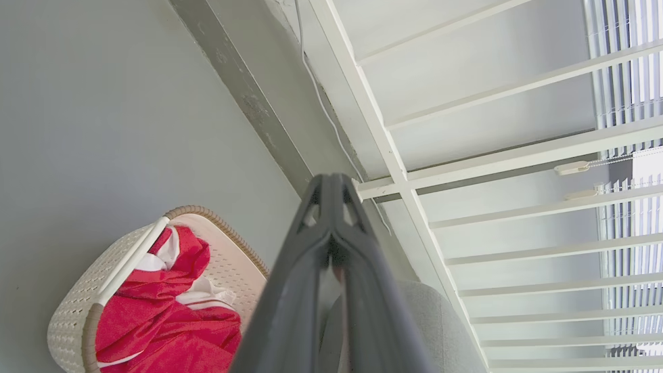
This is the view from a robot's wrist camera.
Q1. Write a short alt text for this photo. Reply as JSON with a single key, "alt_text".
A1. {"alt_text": "Wrist camera view of a gripper near a light-coloured basket holding red and white fabric, with white bars and window blinds to the right"}

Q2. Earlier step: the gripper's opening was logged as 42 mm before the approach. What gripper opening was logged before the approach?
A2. 42 mm

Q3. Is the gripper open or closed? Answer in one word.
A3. Closed

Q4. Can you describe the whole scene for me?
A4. A dark grey gripper points into a room from the bottom of the view, which looks tilted. To its left, a pale basket with a brown rim holds red and white cloth on a grey surface. To the right are white bars, a hanging cord and window blinds.

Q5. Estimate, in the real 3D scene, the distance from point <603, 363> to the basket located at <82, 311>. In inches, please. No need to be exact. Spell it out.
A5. Sixty-nine inches.

